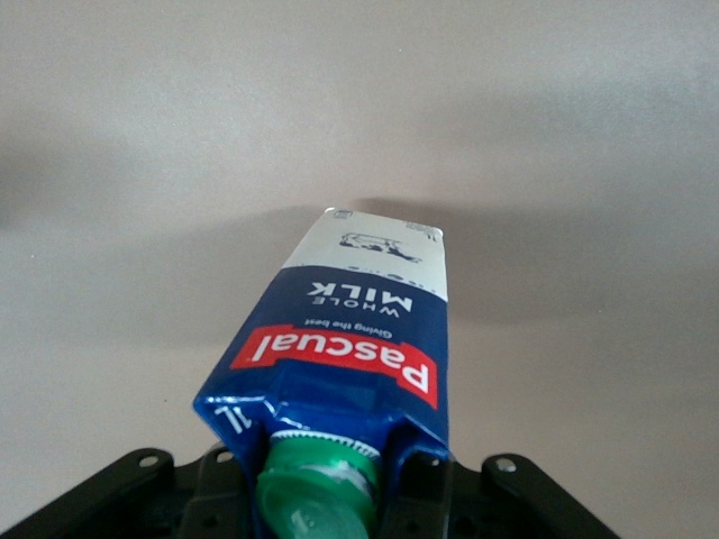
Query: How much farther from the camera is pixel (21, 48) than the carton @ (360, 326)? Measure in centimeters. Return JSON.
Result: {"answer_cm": 16.2}
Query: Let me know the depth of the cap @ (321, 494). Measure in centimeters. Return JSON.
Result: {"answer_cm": 9.9}
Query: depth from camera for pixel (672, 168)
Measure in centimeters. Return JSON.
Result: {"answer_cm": 29.7}
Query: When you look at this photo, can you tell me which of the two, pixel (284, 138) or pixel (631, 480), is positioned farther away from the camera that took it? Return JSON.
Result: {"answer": "pixel (631, 480)"}
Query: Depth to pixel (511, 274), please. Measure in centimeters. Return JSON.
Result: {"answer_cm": 32.7}
